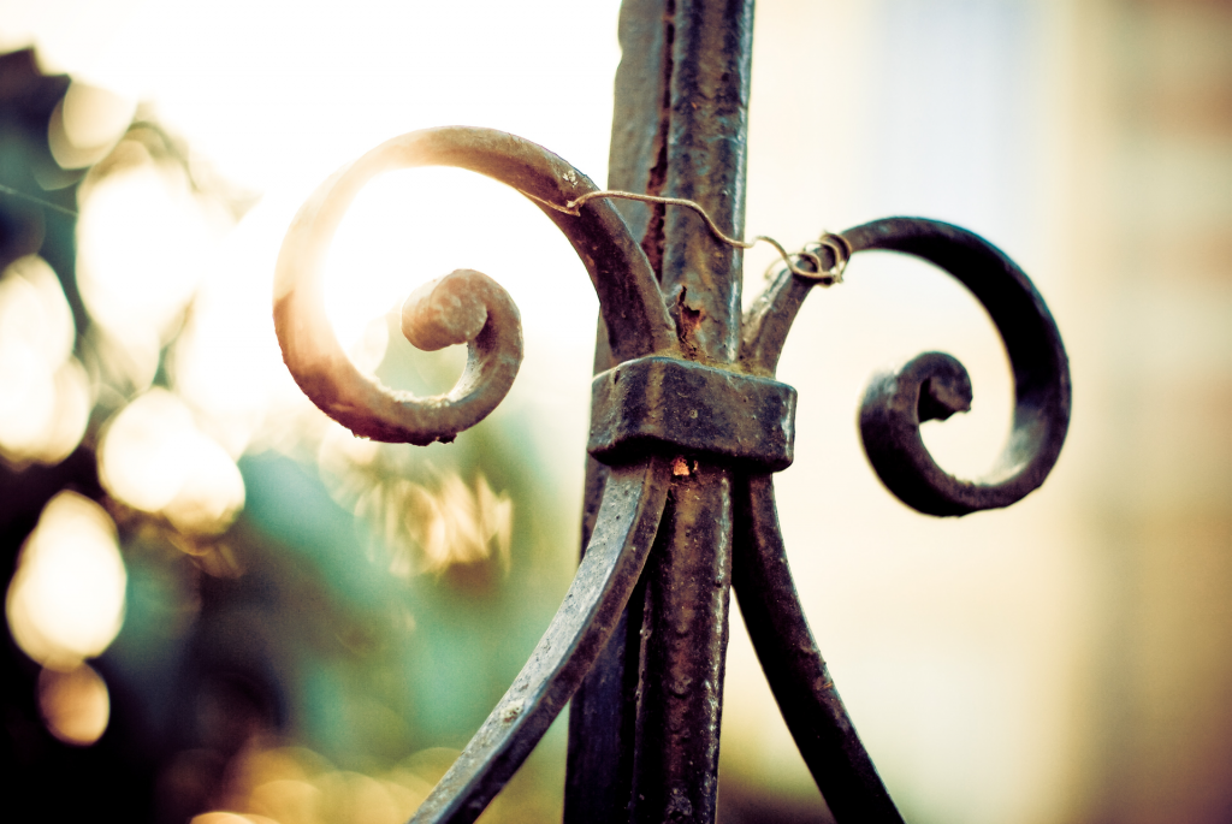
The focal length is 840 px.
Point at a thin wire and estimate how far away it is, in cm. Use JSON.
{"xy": [721, 236], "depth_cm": 19.7}
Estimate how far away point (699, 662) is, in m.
0.179
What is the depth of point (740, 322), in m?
0.203
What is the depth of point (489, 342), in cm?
16.9
